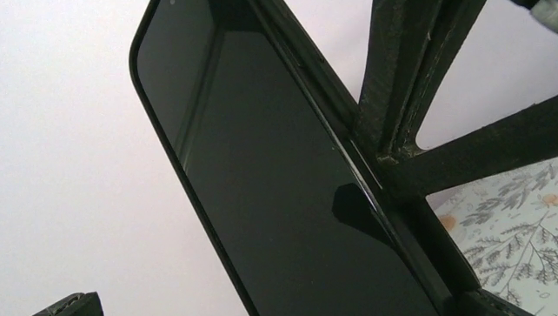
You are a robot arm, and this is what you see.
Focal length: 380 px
Looking at this photo, what's the depth of the spot at [123, 50]?
A. 692 mm
B. 335 mm
B
Looking at this photo, what's the depth of the spot at [58, 69]?
A. 528 mm
B. 327 mm
B
Looking at this photo, what's the depth of the spot at [6, 125]?
A. 1342 mm
B. 164 mm
C. 666 mm
D. 330 mm
D
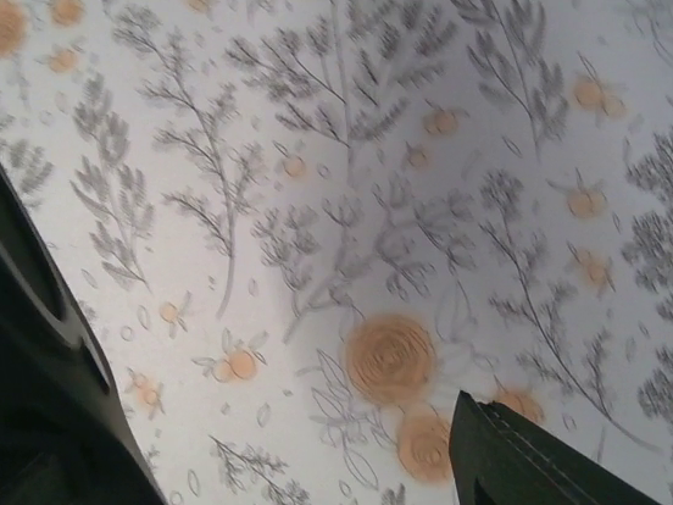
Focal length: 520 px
Looking at this photo, what's the depth of the spot at [563, 129]?
A. 133 mm
B. 42 mm
C. 75 mm
D. 236 mm
D
Looking at this photo, what's the depth of the spot at [574, 260]?
A. 232 mm
B. 154 mm
A
Looking at this photo, what's the depth of the spot at [223, 461]?
A. 65 mm
B. 100 mm
C. 233 mm
D. 152 mm
C
